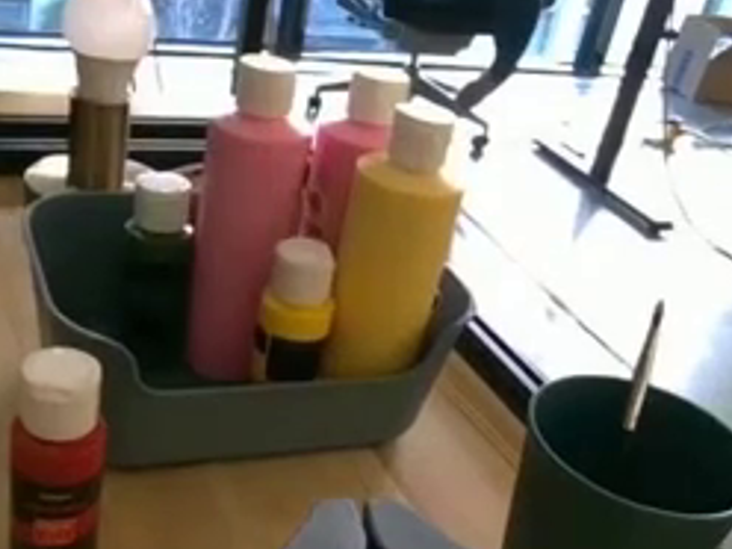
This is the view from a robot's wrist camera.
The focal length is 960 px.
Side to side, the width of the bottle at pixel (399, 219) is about 5 centimeters.
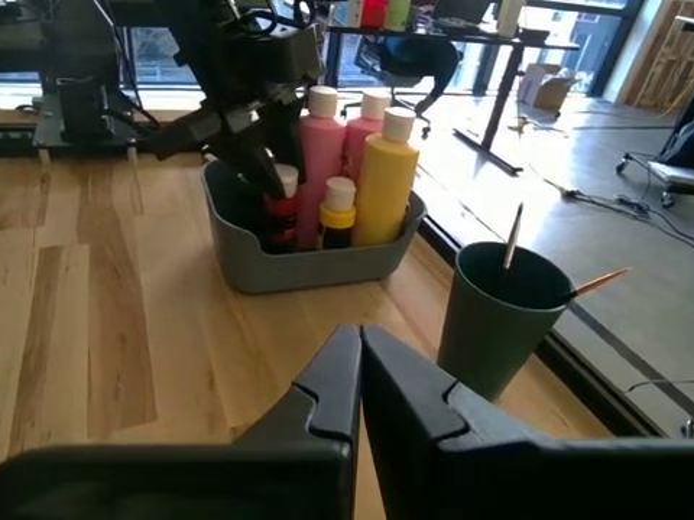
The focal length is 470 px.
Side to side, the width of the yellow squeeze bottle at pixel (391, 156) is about 5 centimeters.
